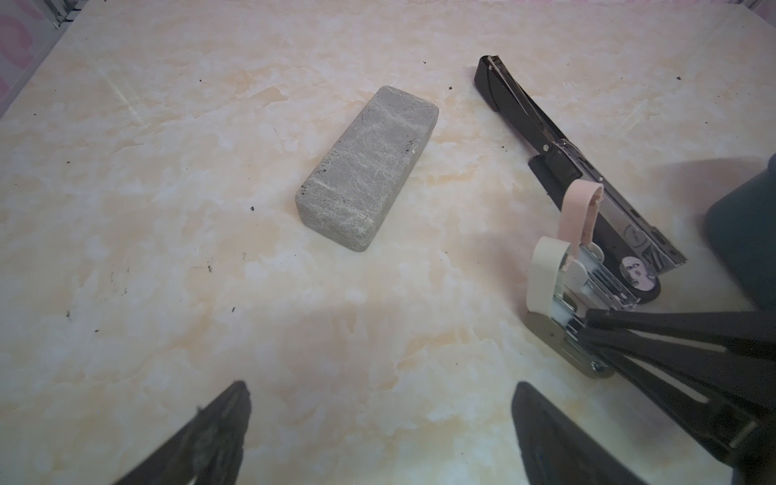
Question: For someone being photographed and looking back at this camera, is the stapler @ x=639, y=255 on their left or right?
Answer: left

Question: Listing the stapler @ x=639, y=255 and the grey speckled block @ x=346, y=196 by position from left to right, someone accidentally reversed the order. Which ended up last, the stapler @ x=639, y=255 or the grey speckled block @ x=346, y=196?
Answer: the grey speckled block

